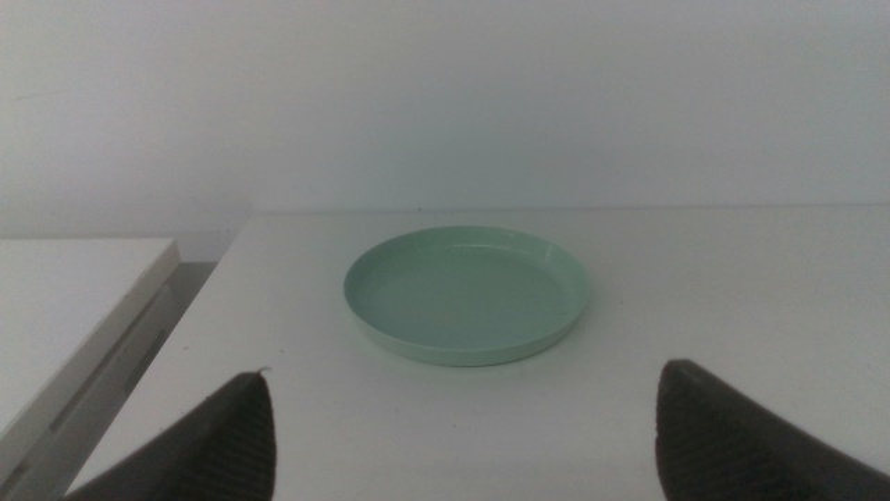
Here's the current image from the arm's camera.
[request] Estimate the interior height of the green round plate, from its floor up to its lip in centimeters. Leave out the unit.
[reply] 1.5
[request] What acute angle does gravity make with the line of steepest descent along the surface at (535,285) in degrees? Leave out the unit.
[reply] 89
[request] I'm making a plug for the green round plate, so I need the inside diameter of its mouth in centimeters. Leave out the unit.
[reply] 17.3
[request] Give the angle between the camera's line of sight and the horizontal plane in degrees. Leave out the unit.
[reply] 27
